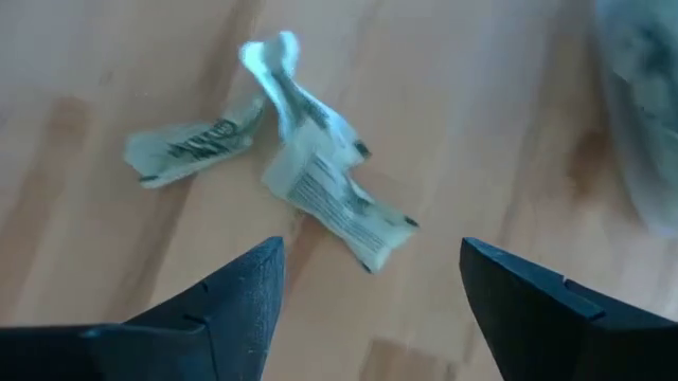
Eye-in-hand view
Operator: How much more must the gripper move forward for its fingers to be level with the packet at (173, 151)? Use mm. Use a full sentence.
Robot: The approach depth from the fingertips to the packet at (173, 151) is about 28 mm.
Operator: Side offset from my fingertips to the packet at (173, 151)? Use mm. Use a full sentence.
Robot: I need to move sideways to line up with the packet at (173, 151), and the move is 74 mm left.
